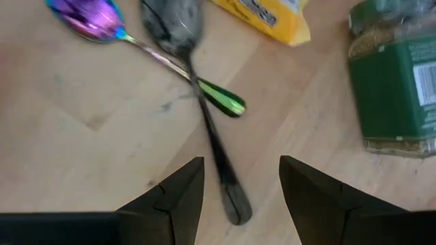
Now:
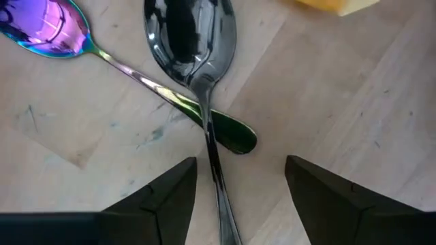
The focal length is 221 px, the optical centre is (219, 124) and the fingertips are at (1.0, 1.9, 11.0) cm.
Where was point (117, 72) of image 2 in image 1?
[143, 55]
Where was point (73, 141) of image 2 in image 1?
[92, 107]
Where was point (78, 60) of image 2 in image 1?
[111, 46]
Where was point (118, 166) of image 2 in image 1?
[129, 131]
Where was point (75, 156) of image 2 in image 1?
[91, 121]
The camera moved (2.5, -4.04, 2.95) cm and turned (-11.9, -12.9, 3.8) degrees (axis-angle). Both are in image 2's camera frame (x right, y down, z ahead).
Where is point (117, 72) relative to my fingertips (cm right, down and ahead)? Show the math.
In image 1: (143, 55)
Lens distortion: small
Corrected for the turn = (143, 55) rotated by (11.9, 12.9, -3.8) degrees = (185, 10)
Disparity in x = 185 - 117 = 68 px
Pixels from centre = 185 - 219 = -34 px
Depth = (focal length * move right - pixels from centre * move ahead) / disparity = (221 * 2.5 - (-34) * 2.95) / 68 = (552.5 - (-100.3)) / 68 = 652.8 / 68 = 9.6 cm
Right of the camera = (x - centre x) * depth / focal length = (117 - 219) * 9.6 / 221 = -4.4 cm
Down from the camera = (y - centre y) * depth / focal length = (72 - 124) * 9.6 / 221 = -2.3 cm
From the fingertips = (right, down, depth) - fingertips = (-4.4, -2.3, 9.6) - (1.0, 1.9, 11.0) = (-5.4, -4.2, -1.4) cm
Is that point where the fingertips would close? no
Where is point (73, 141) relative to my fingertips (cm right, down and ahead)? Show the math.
In image 1: (92, 107)
Lens distortion: small
Corrected for the turn = (92, 107) rotated by (11.9, 12.9, -3.8) degrees = (146, 70)
Disparity in x = 146 - 73 = 73 px
Pixels from centre = 146 - 219 = -73 px
Depth = (focal length * move right - pixels from centre * move ahead) / disparity = (221 * 2.5 - (-73) * 2.95) / 73 = (552.5 - (-215.35)) / 73 = 767.85 / 73 = 10.5 cm
Right of the camera = (x - centre x) * depth / focal length = (73 - 219) * 10.5 / 221 = -6.9 cm
Down from the camera = (y - centre y) * depth / focal length = (141 - 124) * 10.5 / 221 = 0.8 cm
From the fingertips = (right, down, depth) - fingertips = (-6.9, 0.8, 10.5) - (1.0, 1.9, 11.0) = (-7.9, -1.1, -0.5) cm
Is that point where the fingertips would close? no
